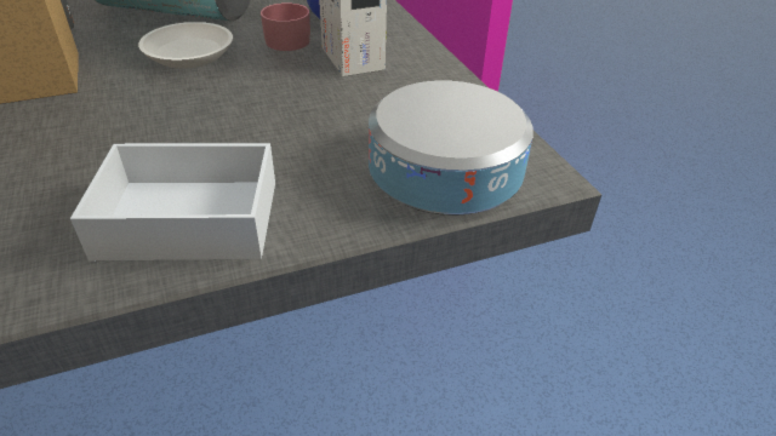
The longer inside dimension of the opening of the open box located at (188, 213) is 2.9 inches.
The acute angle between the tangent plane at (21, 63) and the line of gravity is 0 deg.
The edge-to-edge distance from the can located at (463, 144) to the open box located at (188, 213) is 2.0 inches.
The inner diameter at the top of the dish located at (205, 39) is 2.3 inches.
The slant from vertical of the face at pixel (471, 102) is 90 deg.
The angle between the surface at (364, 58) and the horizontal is 90 deg.
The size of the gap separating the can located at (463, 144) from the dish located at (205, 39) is 5.9 inches.
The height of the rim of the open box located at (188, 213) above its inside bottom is 0.9 inches.
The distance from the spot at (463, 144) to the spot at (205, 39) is 10.1 inches.
